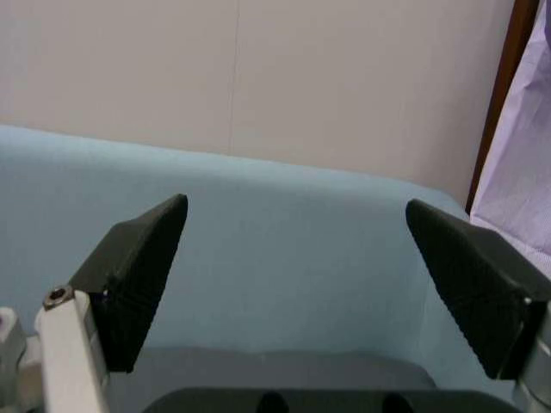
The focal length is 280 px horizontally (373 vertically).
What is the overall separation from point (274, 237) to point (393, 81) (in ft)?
1.450

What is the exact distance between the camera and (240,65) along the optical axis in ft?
2.219

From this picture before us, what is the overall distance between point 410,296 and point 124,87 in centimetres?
83.7

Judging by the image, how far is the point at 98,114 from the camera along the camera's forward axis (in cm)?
64.7

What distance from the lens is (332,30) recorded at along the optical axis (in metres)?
0.686

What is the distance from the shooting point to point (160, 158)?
0.672 m

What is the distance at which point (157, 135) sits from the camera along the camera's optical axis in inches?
26.64

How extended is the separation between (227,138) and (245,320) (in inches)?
14.45

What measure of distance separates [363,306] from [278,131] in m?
0.430

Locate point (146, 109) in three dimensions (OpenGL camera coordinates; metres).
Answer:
(-0.300, 0.175, -0.661)

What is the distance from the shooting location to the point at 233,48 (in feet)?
2.182

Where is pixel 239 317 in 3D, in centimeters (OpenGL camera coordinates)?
(-9.0, -22.3, -75.4)

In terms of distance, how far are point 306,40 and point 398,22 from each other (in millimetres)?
242

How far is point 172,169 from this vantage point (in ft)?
2.210

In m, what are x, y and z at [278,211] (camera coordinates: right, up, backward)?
(0.014, -0.006, -0.715)

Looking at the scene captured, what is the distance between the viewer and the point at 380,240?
75.0cm

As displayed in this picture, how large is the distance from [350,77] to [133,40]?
0.523 metres

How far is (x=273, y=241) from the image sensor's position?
72.5cm
